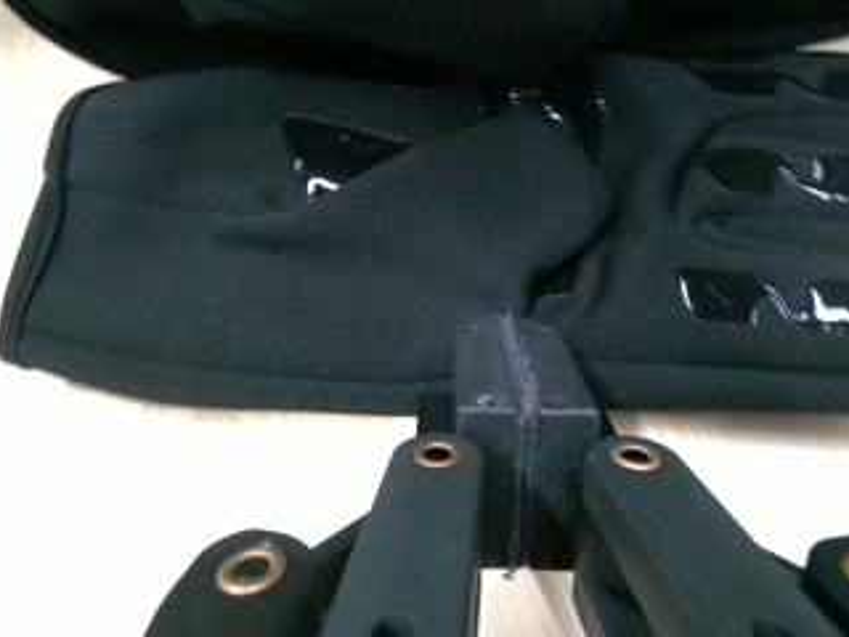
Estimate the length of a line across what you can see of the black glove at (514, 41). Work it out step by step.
Actual span ~ 24.2 cm
Opposite edges: (57, 41), (815, 41)
Span in the image = 815 - 57 = 758 px
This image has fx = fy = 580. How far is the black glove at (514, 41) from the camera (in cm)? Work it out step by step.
Distance = focal length * actual span / span in the image = 580 * 24.2 / 758 = 18.5 cm
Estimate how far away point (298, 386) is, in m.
0.114
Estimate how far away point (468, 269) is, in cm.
12.8
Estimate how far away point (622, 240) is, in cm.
13.2
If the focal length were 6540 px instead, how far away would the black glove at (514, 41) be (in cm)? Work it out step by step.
Distance = focal length * actual span / span in the image = 6540 * 24.2 / 758 = 208.8 cm
